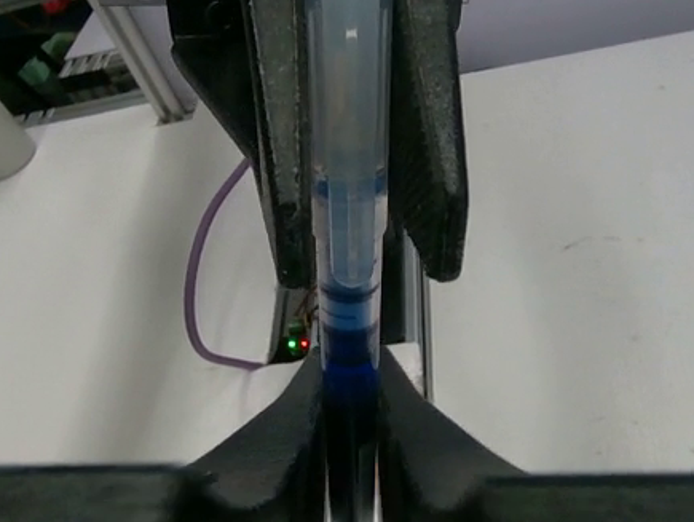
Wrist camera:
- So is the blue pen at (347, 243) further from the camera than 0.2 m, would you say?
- no
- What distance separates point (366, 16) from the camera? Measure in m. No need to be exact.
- about 0.07 m
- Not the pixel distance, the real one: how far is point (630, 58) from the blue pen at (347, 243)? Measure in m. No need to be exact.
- about 0.65 m
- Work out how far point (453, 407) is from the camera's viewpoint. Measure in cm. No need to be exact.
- about 45 cm
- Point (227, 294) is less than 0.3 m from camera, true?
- no
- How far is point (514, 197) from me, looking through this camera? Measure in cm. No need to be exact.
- about 56 cm
